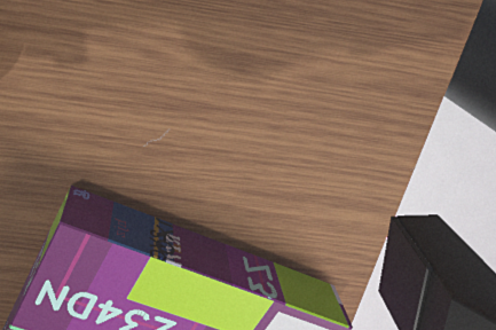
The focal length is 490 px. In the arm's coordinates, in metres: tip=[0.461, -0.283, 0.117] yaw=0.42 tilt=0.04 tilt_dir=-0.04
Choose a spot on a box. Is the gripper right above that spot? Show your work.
Box: pixel (159, 311)
Going straight down, the gripper lands at: (151, 76)
Error right in the image ≈ -0.001 m
Error up in the image ≈ -0.110 m
Image right, in the arm's axes = (cos(yaw), sin(yaw)) = (cos(0.42), sin(0.42)) = (0.913, 0.408)
Image up, in the arm's axes = (-sin(yaw), cos(yaw)) = (-0.408, 0.913)
Move = error right × image right + error up × image up = -0.001 × (0.913, 0.408) + (-0.110) × (-0.408, 0.913) = (0.044, -0.101) m
Goal = tip + move = (0.461, -0.283) + (0.044, -0.101) = (0.505, -0.384) m
Distance to move = √(0.044² + (-0.101)²) = 0.110 m
Lined up (within 0.02 m)? 0.110 ≥ 0.02, so no
